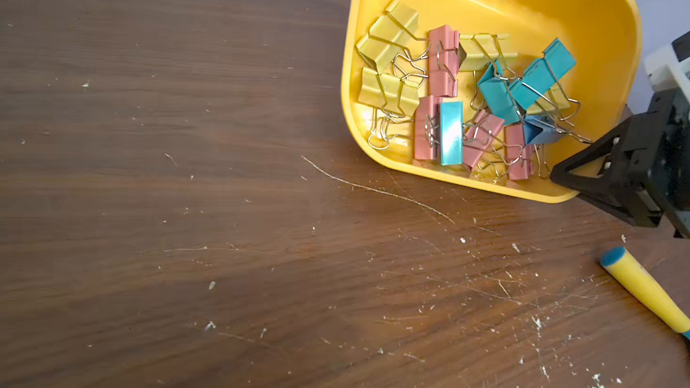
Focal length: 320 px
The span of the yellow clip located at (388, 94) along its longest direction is 5.2 centimeters.
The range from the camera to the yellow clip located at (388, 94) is 26.4 centimeters.
